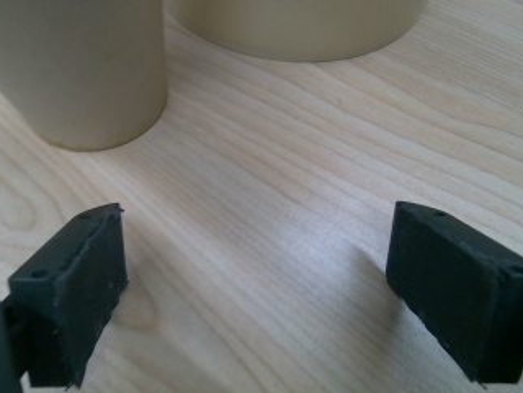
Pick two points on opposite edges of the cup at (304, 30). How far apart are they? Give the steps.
True size ≈ 9.2 cm
Endpoints: (192, 30), (406, 30)
Size in the image = 406 - 192 = 214 px
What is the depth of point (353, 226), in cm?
11.2
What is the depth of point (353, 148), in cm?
12.7
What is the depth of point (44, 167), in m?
0.12
